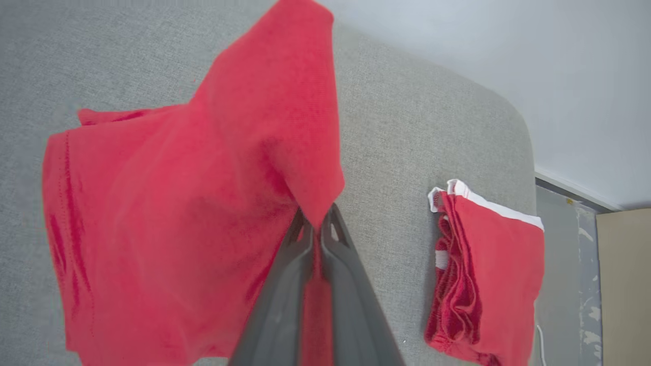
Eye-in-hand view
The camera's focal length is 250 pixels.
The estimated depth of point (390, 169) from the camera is 263 millimetres.
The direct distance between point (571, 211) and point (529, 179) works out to 803 millimetres.
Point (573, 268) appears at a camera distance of 810 millimetres.
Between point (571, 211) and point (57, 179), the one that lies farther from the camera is point (571, 211).
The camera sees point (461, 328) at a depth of 199 millimetres.
